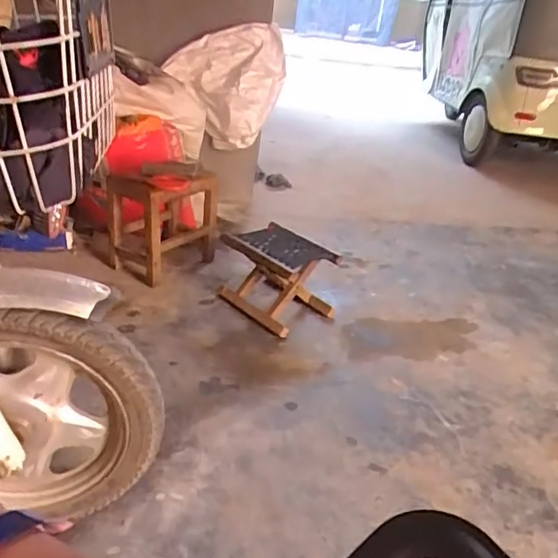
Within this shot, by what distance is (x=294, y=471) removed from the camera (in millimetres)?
980

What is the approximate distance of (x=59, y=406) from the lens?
0.79 meters

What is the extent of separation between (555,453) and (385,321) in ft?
1.80

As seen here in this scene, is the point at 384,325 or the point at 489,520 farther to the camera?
the point at 384,325

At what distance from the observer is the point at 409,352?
138.5 cm

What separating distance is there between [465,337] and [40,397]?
1.10 metres

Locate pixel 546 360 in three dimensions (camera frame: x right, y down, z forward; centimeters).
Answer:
(70.6, 21.6, 141.9)

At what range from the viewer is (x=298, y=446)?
3.465 feet

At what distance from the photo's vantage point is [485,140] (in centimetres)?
267.0

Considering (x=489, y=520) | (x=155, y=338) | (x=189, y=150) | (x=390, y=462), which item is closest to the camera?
(x=489, y=520)

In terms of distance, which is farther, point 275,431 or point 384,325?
point 384,325

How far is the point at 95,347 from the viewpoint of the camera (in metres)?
0.72

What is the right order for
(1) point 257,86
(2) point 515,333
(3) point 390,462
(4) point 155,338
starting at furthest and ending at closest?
(1) point 257,86 → (2) point 515,333 → (4) point 155,338 → (3) point 390,462

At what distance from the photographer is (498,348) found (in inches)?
57.48

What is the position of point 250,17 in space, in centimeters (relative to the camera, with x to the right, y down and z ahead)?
(-9.6, -89.5, 184.1)

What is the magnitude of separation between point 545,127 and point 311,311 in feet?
5.54

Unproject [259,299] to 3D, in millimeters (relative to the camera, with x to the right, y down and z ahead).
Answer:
(-59, 61, 1581)

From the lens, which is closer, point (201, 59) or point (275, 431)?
point (275, 431)

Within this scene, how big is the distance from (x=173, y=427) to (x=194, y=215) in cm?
103.8

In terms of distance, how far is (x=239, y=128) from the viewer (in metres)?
2.04

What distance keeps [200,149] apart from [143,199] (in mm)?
707

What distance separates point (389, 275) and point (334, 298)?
0.913 ft

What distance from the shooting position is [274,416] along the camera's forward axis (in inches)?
45.12
